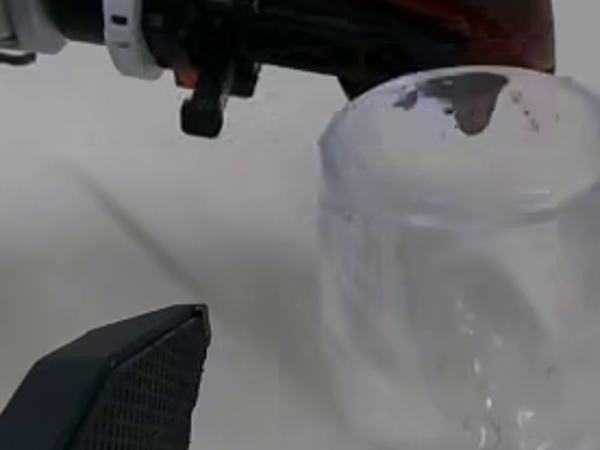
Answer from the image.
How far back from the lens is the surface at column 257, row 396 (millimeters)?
approximately 319 millimeters
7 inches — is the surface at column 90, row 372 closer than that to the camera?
yes
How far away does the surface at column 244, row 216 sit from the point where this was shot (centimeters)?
approximately 43.0 centimeters
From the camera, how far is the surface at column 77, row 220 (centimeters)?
approximately 43.4 centimeters
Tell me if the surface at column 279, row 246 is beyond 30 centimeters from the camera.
yes
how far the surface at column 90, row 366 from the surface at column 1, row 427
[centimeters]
approximately 0.9 centimeters
